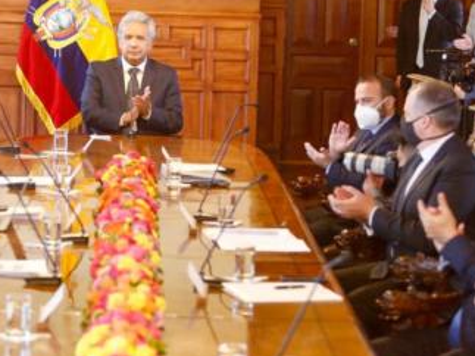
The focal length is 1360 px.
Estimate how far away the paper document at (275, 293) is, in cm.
375.4
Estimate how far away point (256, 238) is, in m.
4.570
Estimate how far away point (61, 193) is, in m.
4.652
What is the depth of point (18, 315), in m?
3.236
